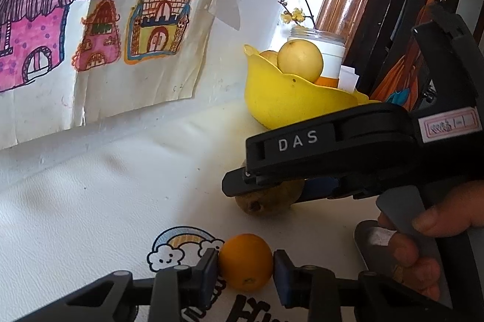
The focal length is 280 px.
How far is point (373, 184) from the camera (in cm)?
14.7
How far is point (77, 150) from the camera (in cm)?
20.5
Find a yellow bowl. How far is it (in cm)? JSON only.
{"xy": [280, 100], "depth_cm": 32.9}
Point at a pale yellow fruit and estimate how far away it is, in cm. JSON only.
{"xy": [300, 58], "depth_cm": 27.9}
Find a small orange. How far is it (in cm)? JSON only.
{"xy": [245, 258], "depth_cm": 14.3}
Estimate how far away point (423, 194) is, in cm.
13.1
